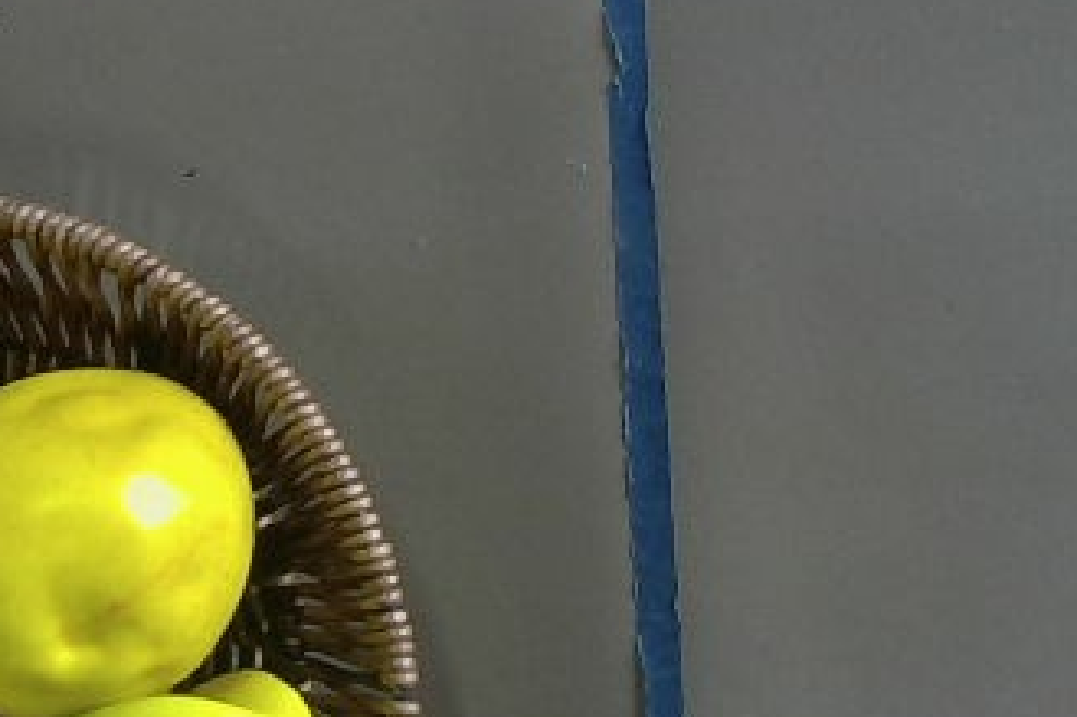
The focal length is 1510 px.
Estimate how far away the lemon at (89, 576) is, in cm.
31.6
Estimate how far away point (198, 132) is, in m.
0.373
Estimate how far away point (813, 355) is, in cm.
35.4
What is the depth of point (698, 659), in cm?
35.5
